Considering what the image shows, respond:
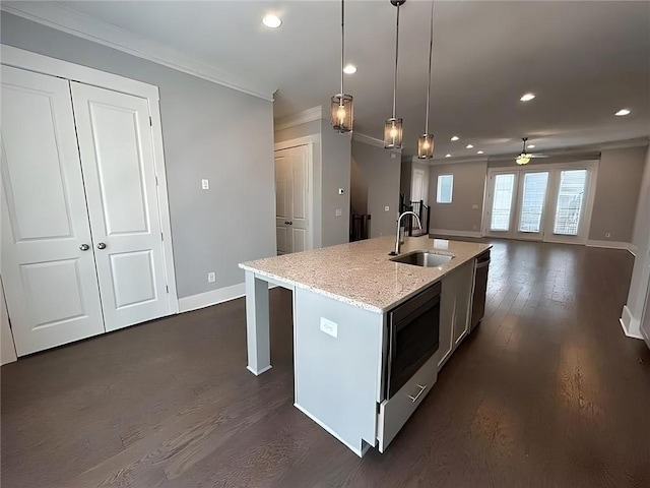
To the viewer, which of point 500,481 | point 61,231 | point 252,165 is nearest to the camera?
point 500,481

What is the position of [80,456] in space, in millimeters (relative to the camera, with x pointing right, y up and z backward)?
(-1249, -1088, -1408)

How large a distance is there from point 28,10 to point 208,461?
3291 millimetres

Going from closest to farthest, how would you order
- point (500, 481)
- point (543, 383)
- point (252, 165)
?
point (500, 481) → point (543, 383) → point (252, 165)

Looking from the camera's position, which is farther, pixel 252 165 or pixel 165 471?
pixel 252 165

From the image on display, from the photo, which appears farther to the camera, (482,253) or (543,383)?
(482,253)

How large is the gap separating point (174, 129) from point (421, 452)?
3.39 metres

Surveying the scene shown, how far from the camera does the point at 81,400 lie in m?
1.81

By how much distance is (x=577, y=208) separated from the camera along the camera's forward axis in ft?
25.1

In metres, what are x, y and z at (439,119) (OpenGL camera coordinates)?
(1.98, 2.16, -4.78)

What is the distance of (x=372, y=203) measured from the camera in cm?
648

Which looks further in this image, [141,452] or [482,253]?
[482,253]

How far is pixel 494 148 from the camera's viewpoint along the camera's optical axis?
297 inches

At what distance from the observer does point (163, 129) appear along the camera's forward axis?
279 centimetres

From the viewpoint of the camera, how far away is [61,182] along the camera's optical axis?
2289 mm

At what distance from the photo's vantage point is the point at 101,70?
2393mm

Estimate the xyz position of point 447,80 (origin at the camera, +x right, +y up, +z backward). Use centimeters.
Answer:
(145, 193, -326)

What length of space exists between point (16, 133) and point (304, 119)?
10.7 ft

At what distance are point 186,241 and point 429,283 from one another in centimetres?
265

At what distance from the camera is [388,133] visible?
216cm

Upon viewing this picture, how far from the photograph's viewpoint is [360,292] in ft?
4.46

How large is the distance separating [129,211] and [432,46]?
3241 mm

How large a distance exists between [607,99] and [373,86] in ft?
10.8
